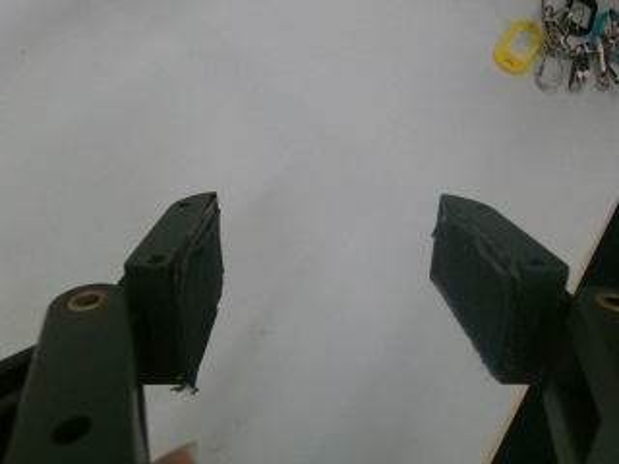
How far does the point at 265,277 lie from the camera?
0.18 meters

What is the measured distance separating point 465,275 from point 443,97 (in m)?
0.17

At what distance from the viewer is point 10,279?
157mm

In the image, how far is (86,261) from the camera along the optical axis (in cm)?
16.5

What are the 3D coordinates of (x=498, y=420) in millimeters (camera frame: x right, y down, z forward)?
(79, 79, 177)

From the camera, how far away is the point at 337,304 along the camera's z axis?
181 millimetres

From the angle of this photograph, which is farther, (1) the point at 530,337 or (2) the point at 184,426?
(2) the point at 184,426

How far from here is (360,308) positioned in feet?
0.60

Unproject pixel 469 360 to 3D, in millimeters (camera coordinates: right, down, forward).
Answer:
(70, 56, 184)

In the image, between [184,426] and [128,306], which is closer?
[128,306]

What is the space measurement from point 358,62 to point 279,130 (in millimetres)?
68

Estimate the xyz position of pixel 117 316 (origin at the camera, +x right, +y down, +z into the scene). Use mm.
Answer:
(-32, 14, 70)

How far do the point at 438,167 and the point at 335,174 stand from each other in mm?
57

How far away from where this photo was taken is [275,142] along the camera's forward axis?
0.20 m

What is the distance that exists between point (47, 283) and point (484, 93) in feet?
0.80

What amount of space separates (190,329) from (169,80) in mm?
161

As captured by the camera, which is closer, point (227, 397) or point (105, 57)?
point (227, 397)

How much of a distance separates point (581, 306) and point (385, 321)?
0.11 metres

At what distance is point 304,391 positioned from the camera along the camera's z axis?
0.539 ft

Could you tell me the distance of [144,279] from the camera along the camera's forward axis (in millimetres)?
75

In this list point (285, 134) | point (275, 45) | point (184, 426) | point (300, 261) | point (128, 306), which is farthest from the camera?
point (275, 45)

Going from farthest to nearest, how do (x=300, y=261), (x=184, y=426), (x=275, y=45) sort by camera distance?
(x=275, y=45) → (x=300, y=261) → (x=184, y=426)

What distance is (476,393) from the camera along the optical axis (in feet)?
0.59
